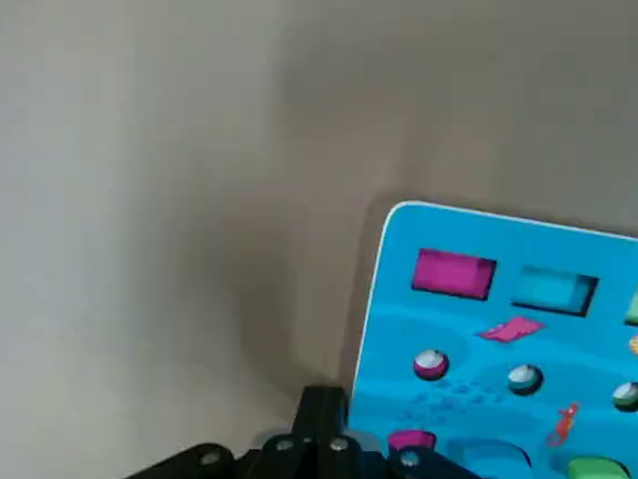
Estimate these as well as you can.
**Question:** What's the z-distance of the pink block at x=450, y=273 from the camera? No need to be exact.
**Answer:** 13 cm.

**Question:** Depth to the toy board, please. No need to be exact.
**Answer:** 14 cm.

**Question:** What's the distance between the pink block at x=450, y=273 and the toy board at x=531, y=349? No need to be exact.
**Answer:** 4 cm.

